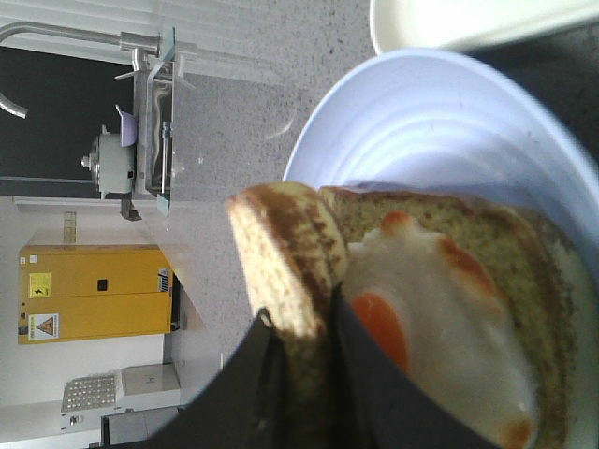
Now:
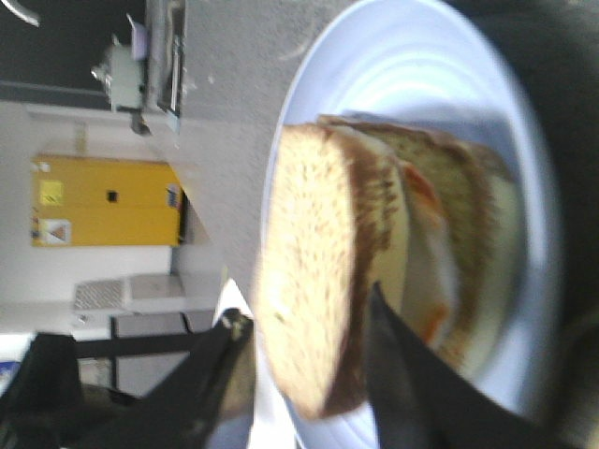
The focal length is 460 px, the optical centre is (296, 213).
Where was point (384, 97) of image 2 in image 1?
[392, 163]
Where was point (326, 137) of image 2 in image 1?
moved
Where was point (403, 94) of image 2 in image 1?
[415, 157]
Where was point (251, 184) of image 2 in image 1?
hidden
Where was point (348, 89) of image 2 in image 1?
[351, 157]
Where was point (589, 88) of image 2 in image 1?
out of view
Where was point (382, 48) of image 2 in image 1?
[387, 111]
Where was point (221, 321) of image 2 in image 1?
on the gripper
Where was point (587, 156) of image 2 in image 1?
out of view
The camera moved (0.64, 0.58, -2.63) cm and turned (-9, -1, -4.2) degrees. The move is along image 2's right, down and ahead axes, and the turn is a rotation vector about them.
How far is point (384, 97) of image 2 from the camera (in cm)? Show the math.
In image 1: (392, 163)
Lens distortion: small
Without the rotation = (392, 163) rotated by (9, 1, 4.2) degrees = (410, 96)
Disparity in x = 410 − 384 = 26 px
Pixels from centre = 410 − 296 = 114 px
Depth = (focal length × move right − pixels from centre × move ahead) ÷ disparity = (460 × 0.64 − 114 × (-2.63)) ÷ 26 = (294.4 − (-299.82)) ÷ 26 = 594.22 ÷ 26 = 22.9 cm
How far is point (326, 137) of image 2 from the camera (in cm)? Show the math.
In image 1: it moved, so can't triangulate
Depth ≈ 15.8 cm
